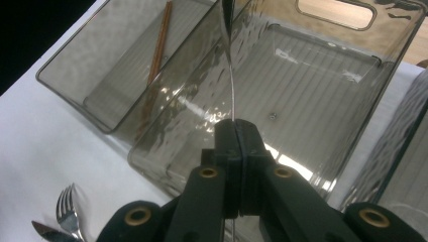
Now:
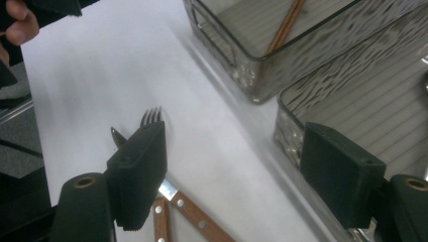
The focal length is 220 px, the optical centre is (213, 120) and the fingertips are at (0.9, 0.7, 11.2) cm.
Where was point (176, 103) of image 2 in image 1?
[84, 175]
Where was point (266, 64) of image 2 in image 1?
[122, 132]
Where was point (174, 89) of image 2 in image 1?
[80, 163]
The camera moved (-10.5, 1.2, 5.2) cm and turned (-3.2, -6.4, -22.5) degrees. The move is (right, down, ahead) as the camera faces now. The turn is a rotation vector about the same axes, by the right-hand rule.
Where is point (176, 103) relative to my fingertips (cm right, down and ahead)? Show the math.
In image 1: (84, 175)
Lens distortion: small
Without the rotation = (84, 175) rotated by (3.2, 6.4, 22.5) degrees = (107, 114)
Shift in x = 107 − 176 = -69 px
Pixels from centre = 107 − 213 = -106 px
Depth = (focal length × move right − pixels from centre × move ahead) ÷ shift = (220 × (-10.5) − (-106) × 5.2) ÷ (-69) = (-2310 − (-551.2)) ÷ (-69) = -1758.8 ÷ (-69) = 25.5 cm
Right of the camera = (x − centre x) × depth ÷ focal length = (176 − 213) × 25.5 ÷ 220 = -4.3 cm
Down from the camera = (y − centre y) × depth ÷ focal length = (103 − 120) × 25.5 ÷ 220 = -2.0 cm
From the fingertips = (right, down, depth) − fingertips = (-4.3, -2.0, 25.5) − (0.9, 0.7, 11.2) = (-5.2, -2.7, 14.3) cm
Between the fingers? no
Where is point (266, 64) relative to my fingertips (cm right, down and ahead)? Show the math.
In image 1: (122, 132)
Lens distortion: small
Without the rotation = (122, 132) rotated by (3.2, 6.4, 22.5) degrees = (153, 90)
Shift in x = 153 − 266 = -113 px
Pixels from centre = 153 − 213 = -60 px
Depth = (focal length × move right − pixels from centre × move ahead) ÷ shift = (220 × (-10.5) − (-60) × 5.2) ÷ (-113) = (-2310 − (-312)) ÷ (-113) = -1998 ÷ (-113) = 17.7 cm
Right of the camera = (x − centre x) × depth ÷ focal length = (266 − 213) × 17.7 ÷ 220 = 4.3 cm
Down from the camera = (y − centre y) × depth ÷ focal length = (64 − 120) × 17.7 ÷ 220 = -4.5 cm
From the fingertips = (right, down, depth) − fingertips = (4.3, -4.5, 17.7) − (0.9, 0.7, 11.2) = (3.4, -5.2, 6.5) cm
Between the fingers? no
